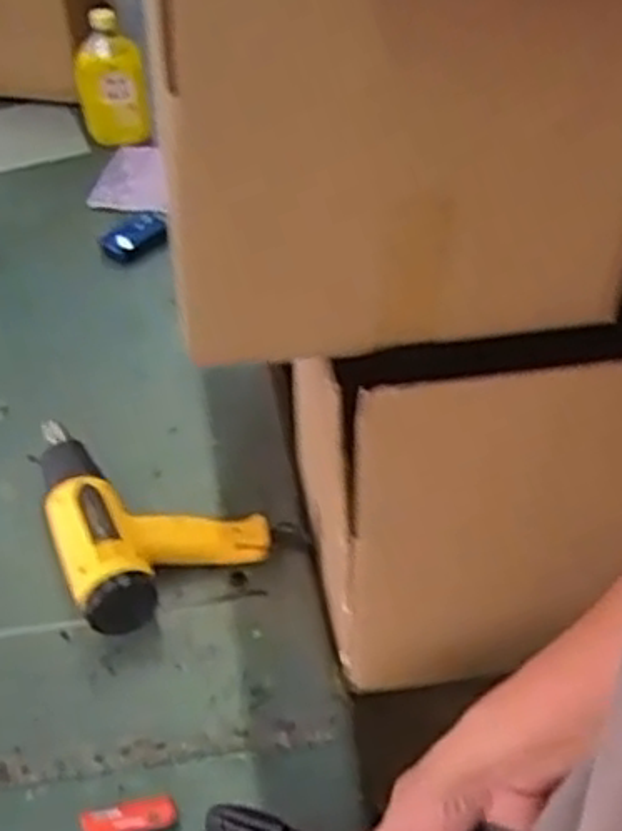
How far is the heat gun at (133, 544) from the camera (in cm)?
101.8
